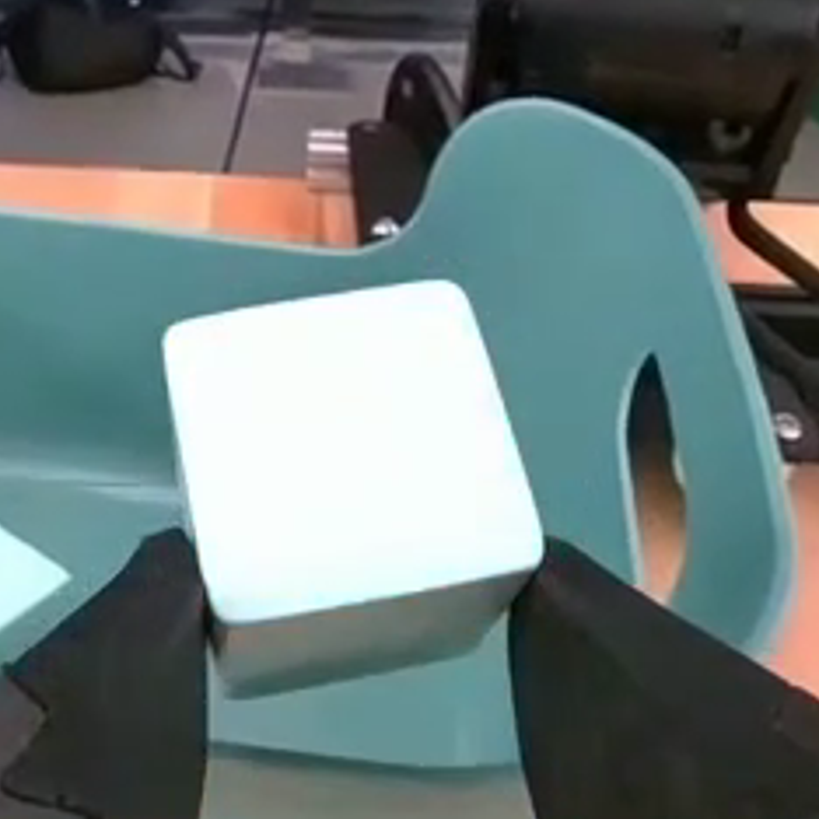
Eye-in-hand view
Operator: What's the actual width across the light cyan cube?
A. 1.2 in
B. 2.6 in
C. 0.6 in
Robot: A
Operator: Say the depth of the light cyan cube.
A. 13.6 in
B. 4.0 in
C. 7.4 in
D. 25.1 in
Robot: B
